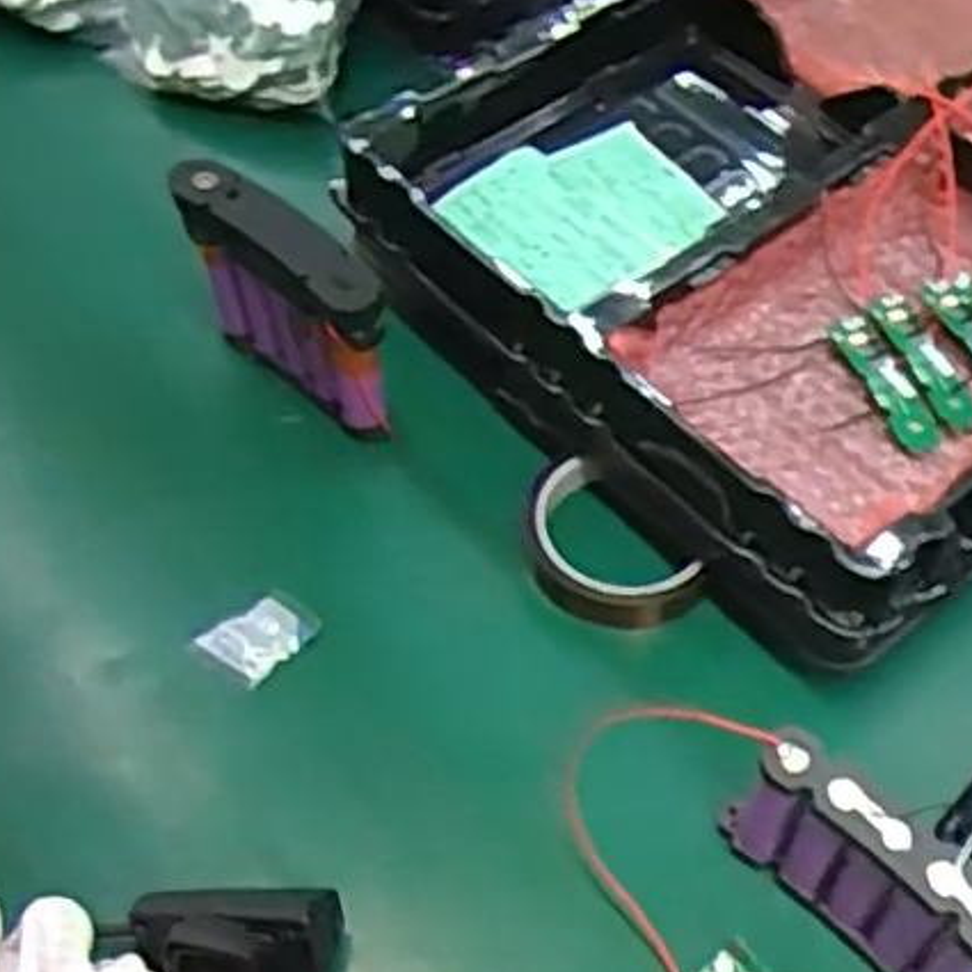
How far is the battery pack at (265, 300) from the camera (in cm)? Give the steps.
Edge pixels: (177, 164), (387, 435)
True size ~ 16.0 cm
Size in pixels = sqrt((387 - 177)**2 + (435 - 164)**2) = 343 px
Focal length ~ 1310 px
Depth = focal length * true size / size in pixels = 1310 * 16.0 / 343 = 61.1 cm
